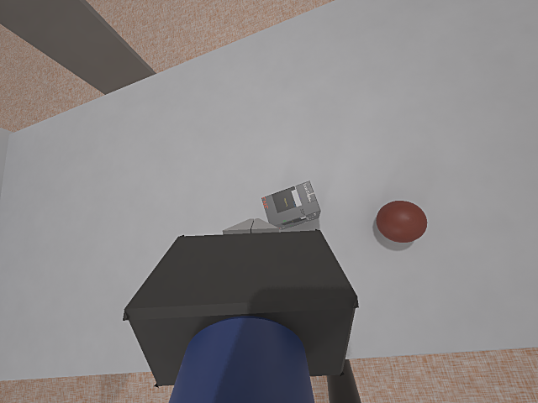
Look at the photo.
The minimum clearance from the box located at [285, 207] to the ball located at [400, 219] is 8 cm.
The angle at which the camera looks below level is 73 deg.
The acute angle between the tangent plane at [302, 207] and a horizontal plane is 0 deg.
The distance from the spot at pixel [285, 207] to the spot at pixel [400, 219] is 14 cm.
